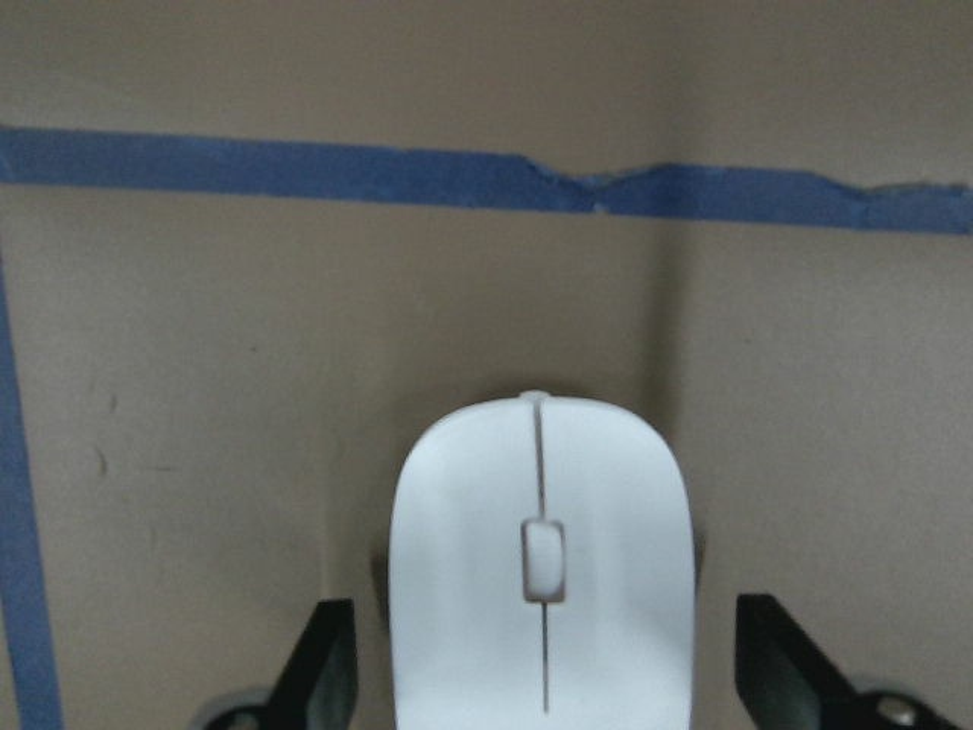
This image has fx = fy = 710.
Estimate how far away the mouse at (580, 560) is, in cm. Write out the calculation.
Real span ≈ 5.6 cm
Endpoints: (389, 560), (694, 560)
Apparent span = 694 - 389 = 305 px
Distance from the camera = focal length · real span / apparent span = 710 · 5.6 / 305 = 13.0 cm
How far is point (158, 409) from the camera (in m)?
0.142
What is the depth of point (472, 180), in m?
0.131
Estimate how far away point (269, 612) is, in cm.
15.5
